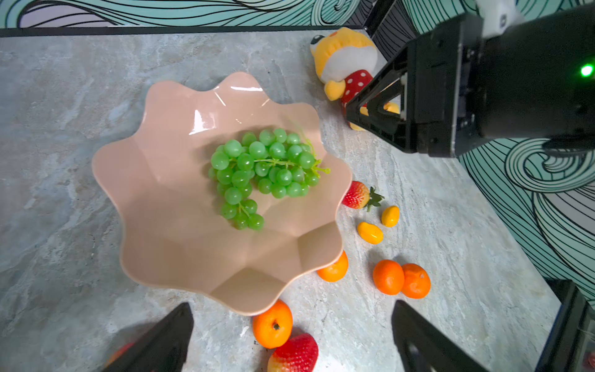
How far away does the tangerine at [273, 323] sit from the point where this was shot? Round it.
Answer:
The camera's distance to the tangerine at [273, 323] comes out to 21 cm.
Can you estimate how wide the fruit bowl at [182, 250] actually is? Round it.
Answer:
The fruit bowl at [182, 250] is roughly 24 cm across.
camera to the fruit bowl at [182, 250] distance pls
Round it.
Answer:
From where the picture was taken, the fruit bowl at [182, 250] is about 20 cm away.
